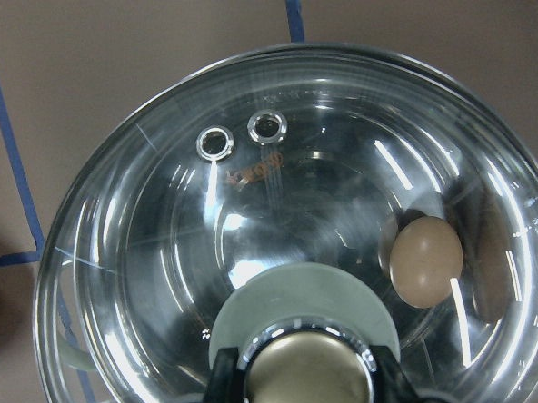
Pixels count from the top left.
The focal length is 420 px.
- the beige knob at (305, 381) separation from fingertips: 0.028 m
